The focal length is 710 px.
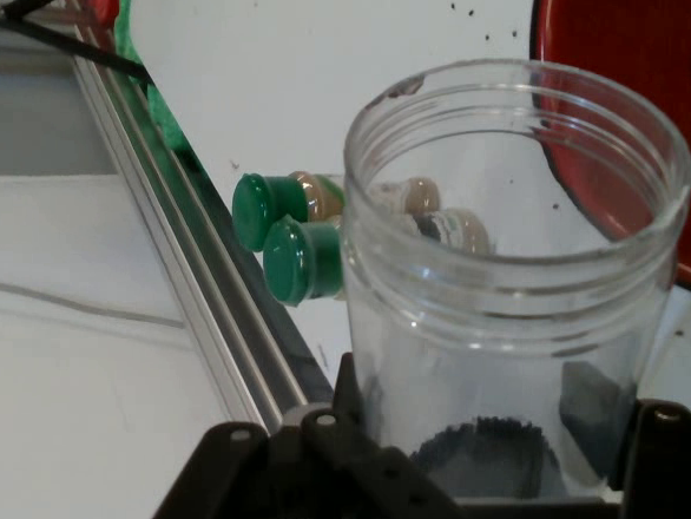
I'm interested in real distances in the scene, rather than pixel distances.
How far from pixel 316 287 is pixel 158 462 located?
1.330 ft

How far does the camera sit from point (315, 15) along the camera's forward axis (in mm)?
460

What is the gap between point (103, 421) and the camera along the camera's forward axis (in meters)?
0.648

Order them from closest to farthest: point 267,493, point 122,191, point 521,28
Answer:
1. point 267,493
2. point 521,28
3. point 122,191

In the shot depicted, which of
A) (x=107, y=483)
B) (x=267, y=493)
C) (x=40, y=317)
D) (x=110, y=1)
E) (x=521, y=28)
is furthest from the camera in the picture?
(x=110, y=1)

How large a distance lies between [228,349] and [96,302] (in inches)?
7.42

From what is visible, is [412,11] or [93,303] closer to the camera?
[412,11]

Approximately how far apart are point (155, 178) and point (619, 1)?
665 mm

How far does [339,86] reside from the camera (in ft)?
1.450

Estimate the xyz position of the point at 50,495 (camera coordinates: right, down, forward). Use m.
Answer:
(-0.241, 0.194, 0.583)

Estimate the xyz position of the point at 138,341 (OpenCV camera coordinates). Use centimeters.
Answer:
(-21.2, 8.4, 72.8)

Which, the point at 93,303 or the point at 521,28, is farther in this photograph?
the point at 93,303

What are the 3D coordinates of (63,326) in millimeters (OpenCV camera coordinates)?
(-283, 67, 715)

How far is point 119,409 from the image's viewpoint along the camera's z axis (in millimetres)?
662

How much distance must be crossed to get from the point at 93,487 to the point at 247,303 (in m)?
0.214

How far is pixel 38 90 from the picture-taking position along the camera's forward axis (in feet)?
3.332

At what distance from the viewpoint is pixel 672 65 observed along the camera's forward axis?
0.243m

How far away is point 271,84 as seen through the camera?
515 mm

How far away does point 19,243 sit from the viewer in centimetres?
78.1

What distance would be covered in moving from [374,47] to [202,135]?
26.5 centimetres

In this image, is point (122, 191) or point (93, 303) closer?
point (93, 303)

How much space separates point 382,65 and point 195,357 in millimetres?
429

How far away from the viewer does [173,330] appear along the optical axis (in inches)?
29.49
